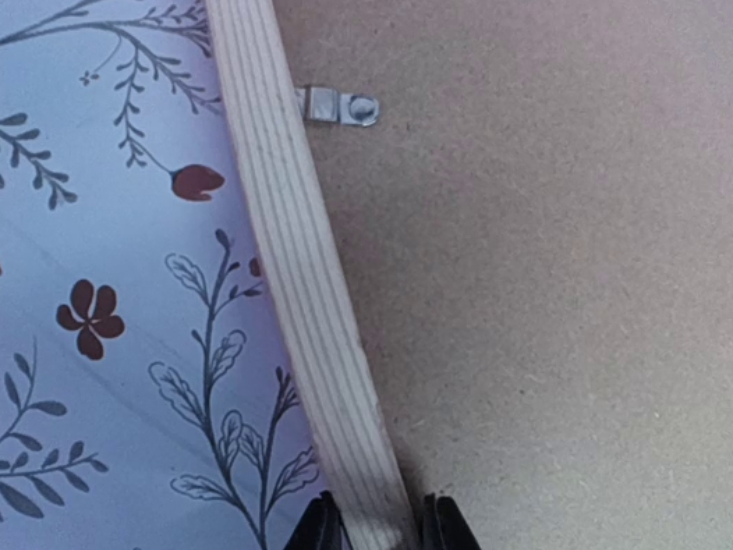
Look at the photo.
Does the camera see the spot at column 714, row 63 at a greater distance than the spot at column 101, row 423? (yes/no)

yes

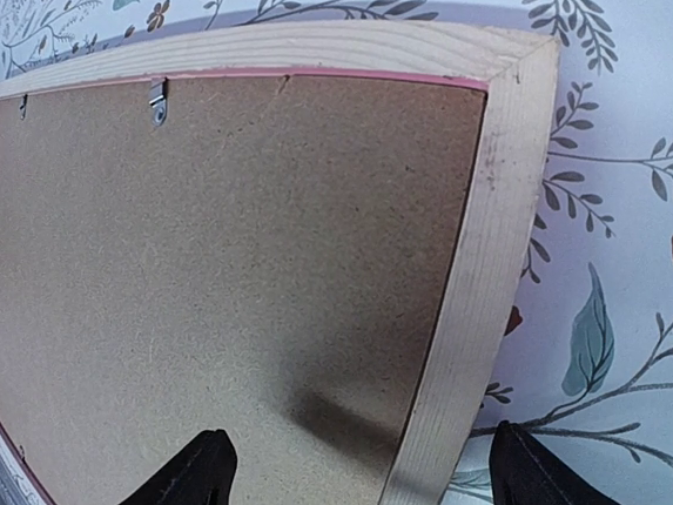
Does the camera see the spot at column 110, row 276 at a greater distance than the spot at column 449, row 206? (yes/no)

yes

